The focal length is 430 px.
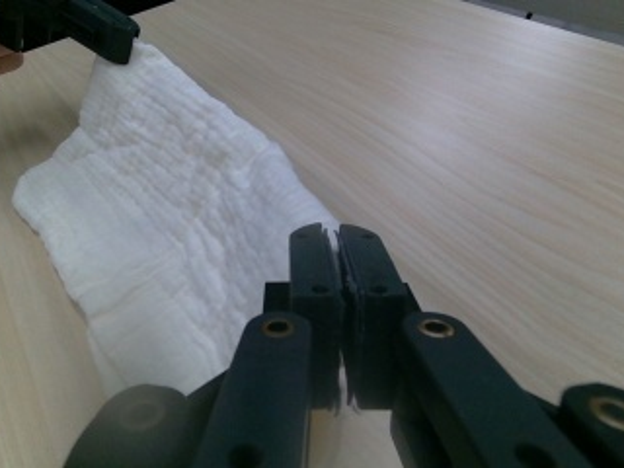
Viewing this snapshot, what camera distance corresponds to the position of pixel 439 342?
0.066 metres

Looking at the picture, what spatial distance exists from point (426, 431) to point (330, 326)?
0.075 ft

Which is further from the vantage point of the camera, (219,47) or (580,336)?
(219,47)

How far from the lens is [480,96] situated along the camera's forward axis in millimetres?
334

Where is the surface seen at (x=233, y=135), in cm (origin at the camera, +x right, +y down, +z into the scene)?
(-4.0, -4.9, 21.1)

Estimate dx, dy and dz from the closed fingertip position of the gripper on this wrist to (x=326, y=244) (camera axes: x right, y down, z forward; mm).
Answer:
(-1, -4, -17)

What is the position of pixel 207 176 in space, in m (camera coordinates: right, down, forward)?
(-0.055, -0.030, 0.219)

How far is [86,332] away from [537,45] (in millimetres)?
419

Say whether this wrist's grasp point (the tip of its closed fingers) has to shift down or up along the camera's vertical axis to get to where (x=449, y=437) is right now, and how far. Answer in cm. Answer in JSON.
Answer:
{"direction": "down", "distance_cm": 1.9}

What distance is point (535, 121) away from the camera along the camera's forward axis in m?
0.308

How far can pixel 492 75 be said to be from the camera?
0.355 metres

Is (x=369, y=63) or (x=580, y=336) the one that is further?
(x=369, y=63)

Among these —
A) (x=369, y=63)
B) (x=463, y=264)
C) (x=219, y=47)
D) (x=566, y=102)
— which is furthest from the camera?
(x=219, y=47)

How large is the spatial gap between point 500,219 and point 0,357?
276 millimetres

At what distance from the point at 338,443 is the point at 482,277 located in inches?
4.35

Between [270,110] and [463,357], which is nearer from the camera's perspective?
[463,357]

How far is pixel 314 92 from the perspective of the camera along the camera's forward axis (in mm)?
358

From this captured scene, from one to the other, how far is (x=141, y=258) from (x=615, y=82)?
1.205 ft

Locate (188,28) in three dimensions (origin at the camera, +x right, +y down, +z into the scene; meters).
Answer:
(-0.141, -0.234, 0.474)

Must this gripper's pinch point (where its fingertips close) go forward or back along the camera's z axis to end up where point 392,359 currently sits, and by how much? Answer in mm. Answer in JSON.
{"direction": "back", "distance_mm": 36}

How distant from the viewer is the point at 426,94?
34.2cm

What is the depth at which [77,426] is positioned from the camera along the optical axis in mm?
180

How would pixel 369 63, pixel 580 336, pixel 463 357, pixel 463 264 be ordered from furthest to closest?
1. pixel 369 63
2. pixel 463 264
3. pixel 580 336
4. pixel 463 357

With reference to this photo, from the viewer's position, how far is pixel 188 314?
0.668ft

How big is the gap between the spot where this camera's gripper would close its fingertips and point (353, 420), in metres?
0.095

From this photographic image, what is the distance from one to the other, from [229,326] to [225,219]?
2.05 inches

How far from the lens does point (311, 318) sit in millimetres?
77
